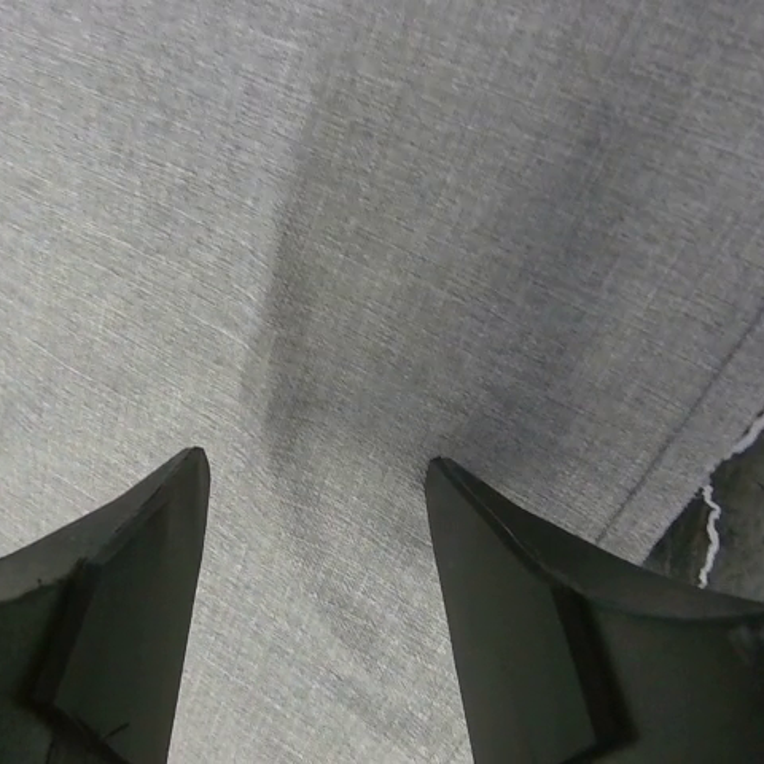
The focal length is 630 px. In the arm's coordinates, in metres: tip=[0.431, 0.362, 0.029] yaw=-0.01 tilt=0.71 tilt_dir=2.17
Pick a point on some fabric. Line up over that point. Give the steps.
Fabric: pixel (335, 245)
Spot straight below the gripper: (337, 447)
Offset right in the picture: about 0.000 m
Offset up in the picture: about 0.052 m
Picture right, in the arm's axes = (cos(yaw), sin(yaw)) = (cos(-0.01), sin(-0.01)) = (1.000, -0.010)
Picture up, in the arm's axes = (-sin(yaw), cos(yaw)) = (0.010, 1.000)
Move = offset right * picture right + offset up * picture up = 0.000 * (1.000, -0.010) + 0.052 * (0.010, 1.000) = (0.001, 0.052) m
Target = tip + move = (0.431, 0.362) + (0.001, 0.052) = (0.432, 0.414) m
Length of the move = sqrt(0.001^2 + 0.052^2) = 0.052 m
Already lined up (within 0.02 m)? 0.052 >= 0.02, so no
